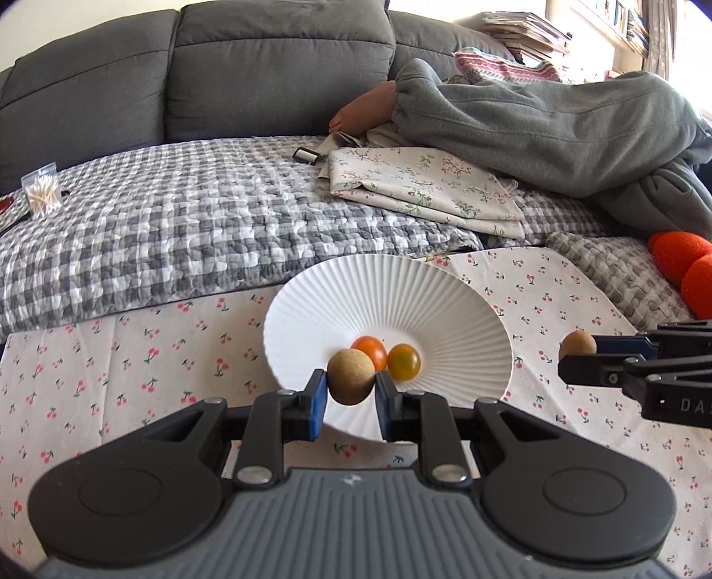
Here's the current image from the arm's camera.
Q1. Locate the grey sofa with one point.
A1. <266, 67>

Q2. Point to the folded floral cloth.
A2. <423, 187>

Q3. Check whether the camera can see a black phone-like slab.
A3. No

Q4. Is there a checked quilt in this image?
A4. Yes

